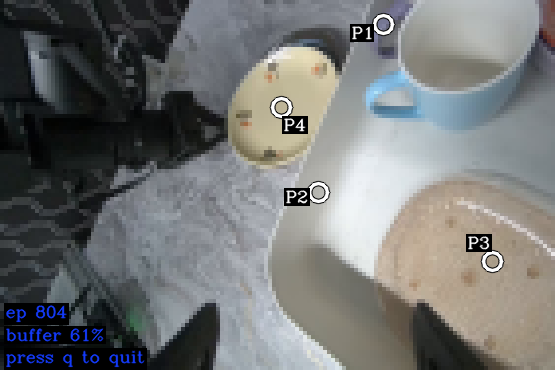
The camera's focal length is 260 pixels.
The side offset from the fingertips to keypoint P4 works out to 42 mm left.
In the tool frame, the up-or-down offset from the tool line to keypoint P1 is 89 mm up.
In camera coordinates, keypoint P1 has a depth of 242 mm.
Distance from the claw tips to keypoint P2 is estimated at 184 mm.
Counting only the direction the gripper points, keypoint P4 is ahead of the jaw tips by 299 mm.
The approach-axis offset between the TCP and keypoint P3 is 102 mm.
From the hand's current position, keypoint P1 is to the right.
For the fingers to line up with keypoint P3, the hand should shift 153 mm right.
